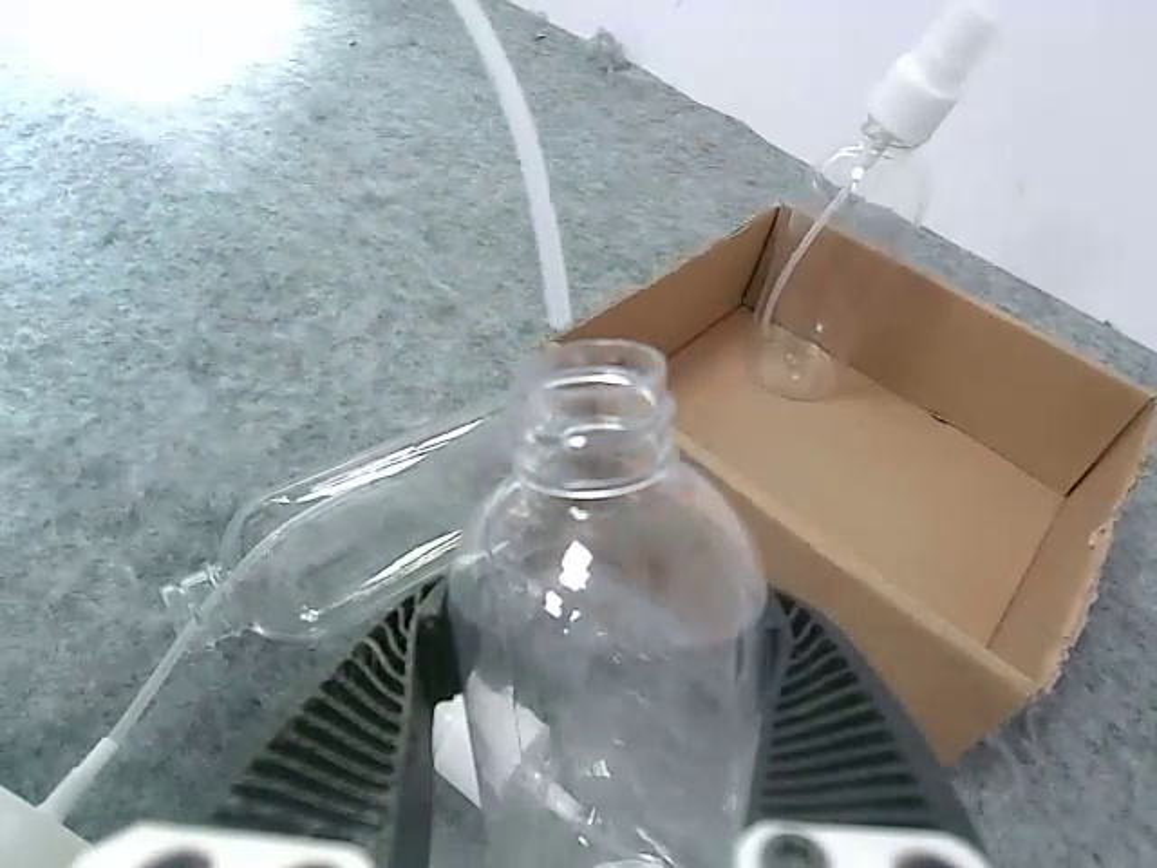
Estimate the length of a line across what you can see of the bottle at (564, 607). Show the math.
Physical size ~ 4.6 cm
Edge pixels: (451, 614), (767, 596)
Size in pixels = sqrt((767 - 451)**2 + (614 - 596)**2) = 317 px
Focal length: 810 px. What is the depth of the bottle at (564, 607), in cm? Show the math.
Distance from the camera = focal length * physical size / size in pixels = 810 * 4.6 / 317 = 11.8 cm
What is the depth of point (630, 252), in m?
0.424
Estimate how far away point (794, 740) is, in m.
0.094
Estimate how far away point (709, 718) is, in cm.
11.4
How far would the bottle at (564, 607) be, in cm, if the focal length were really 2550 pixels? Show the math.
Distance from the camera = focal length * physical size / size in pixels = 2550 * 4.6 / 317 = 37.0 cm
